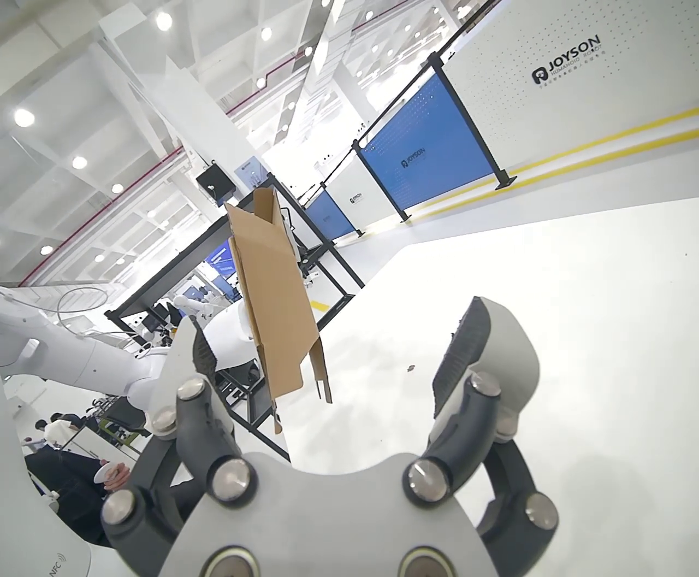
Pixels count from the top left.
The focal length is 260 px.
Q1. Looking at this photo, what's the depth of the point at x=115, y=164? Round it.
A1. 14 feet

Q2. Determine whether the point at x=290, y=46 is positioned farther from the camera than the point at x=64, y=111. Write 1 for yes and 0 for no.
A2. 1

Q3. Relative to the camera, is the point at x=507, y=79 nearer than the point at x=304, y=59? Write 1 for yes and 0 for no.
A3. 1

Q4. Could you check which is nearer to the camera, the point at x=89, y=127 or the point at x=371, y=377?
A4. the point at x=371, y=377

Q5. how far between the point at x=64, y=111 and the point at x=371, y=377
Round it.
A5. 17 feet

